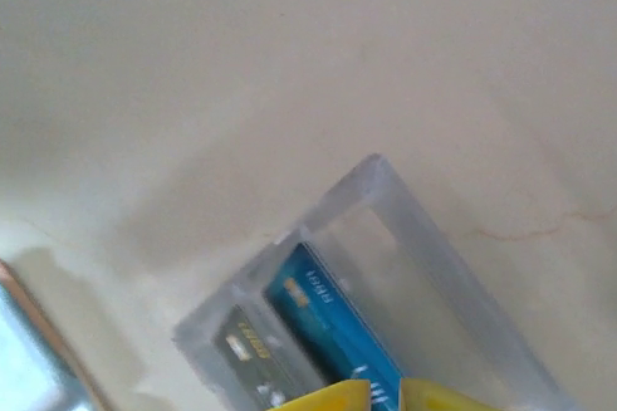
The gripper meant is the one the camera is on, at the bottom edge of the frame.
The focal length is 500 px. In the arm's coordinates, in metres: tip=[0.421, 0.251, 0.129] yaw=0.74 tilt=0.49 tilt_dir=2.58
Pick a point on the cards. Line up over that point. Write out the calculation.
Cards: pixel (337, 334)
Where the gripper would land: (421, 310)
Error right in the image ≈ -0.025 m
Error up in the image ≈ -0.002 m
Image right, in the arm's axes = (cos(yaw), sin(yaw)) = (cos(0.74), sin(0.74)) = (0.738, 0.674)
Image up, in the arm's axes = (-sin(yaw), cos(yaw)) = (-0.674, 0.738)
Move = error right × image right + error up × image up = -0.025 × (0.738, 0.674) + (-0.002) × (-0.674, 0.738) = (-0.017, -0.018) m
Goal = tip + move = (0.421, 0.251) + (-0.017, -0.018) = (0.404, 0.233) m
Length of the move = √((-0.017)² + (-0.018)²) = 0.025 m
Lined up to begin with (within 0.02 m)? 0.025 ≥ 0.02, so no
